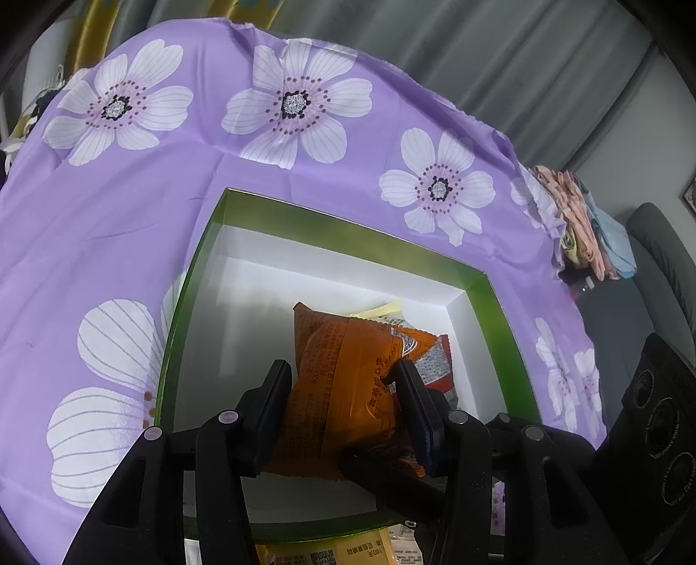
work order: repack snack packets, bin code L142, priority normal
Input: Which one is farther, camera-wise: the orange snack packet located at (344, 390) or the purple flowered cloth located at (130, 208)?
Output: My answer is the purple flowered cloth.
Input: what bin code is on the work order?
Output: the bin code is L142.
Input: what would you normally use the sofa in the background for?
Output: it's normally used for sitting or lounging on.
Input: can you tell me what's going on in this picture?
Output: a black robotic gripper is holding an orange packet over an open green-edged box with a white inside, set on a purple cloth with white flowers.
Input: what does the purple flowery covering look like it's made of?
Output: it looks like it's made of fabric.
